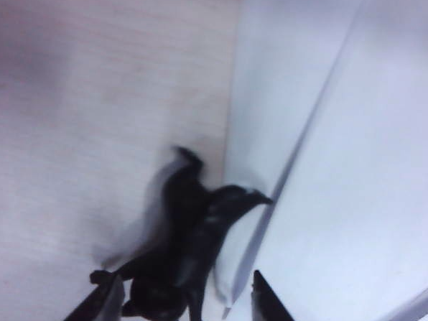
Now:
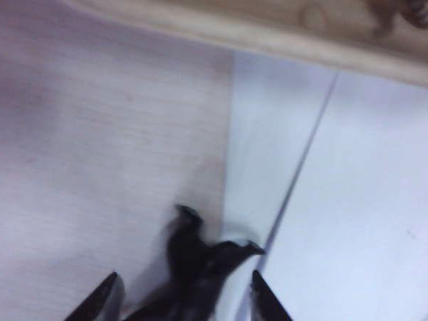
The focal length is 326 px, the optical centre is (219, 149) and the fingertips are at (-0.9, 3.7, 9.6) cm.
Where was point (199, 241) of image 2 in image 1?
[199, 186]
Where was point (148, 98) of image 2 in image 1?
[144, 14]
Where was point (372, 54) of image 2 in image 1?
out of view
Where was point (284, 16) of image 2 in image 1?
out of view
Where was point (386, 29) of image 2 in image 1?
out of view
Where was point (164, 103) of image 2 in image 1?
[161, 21]
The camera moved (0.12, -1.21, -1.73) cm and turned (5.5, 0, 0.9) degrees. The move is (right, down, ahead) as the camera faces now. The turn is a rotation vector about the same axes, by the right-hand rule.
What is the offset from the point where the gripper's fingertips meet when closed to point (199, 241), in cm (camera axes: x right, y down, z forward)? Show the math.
Match in image 1: (199, 186)
Lens distortion: small
Without the rotation = (199, 186) rotated by (-5.5, 0, -0.9) degrees = (200, 218)
Shift in y = 218 - 241 = -23 px
Pixels from centre = 218 - 149 = 69 px
Depth = (focal length * move down - pixels from centre * move ahead) / shift = (326 * (-1.21) - 69 * (-1.73)) / (-23) = (-394.46 - (-119.37)) / (-23) = -275.09 / (-23) = 12.0 cm
Right of the camera = (x - centre x) * depth / focal length = (199 - 219) * 12.0 / 326 = -0.7 cm
Down from the camera = (y - centre y) * depth / focal length = (241 - 149) * 12.0 / 326 = 3.4 cm
From the fingertips = (right, down, depth) - fingertips = (-0.7, 3.4, 12.0) - (-0.9, 3.7, 9.6) = (0.2, -0.3, 2.4) cm
Between the fingers? no
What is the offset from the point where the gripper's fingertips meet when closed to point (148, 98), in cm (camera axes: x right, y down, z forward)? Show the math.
Match in image 1: (144, 14)
Lens distortion: small
Without the rotation = (144, 14) rotated by (-5.5, 0, -0.9) degrees = (145, 50)
Shift in y = 50 - 98 = -48 px
Pixels from centre = 50 - 149 = -99 px
Depth = (focal length * move down - pixels from centre * move ahead) / shift = (326 * (-1.21) - (-99) * (-1.73)) / (-48) = (-394.46 - 171.27) / (-48) = -565.73 / (-48) = 11.8 cm
Right of the camera = (x - centre x) * depth / focal length = (148 - 219) * 11.8 / 326 = -2.6 cm
Down from the camera = (y - centre y) * depth / focal length = (98 - 149) * 11.8 / 326 = -1.8 cm
From the fingertips = (right, down, depth) - fingertips = (-2.6, -1.8, 11.8) - (-0.9, 3.7, 9.6) = (-1.7, -5.5, 2.2) cm
Between the fingers? no
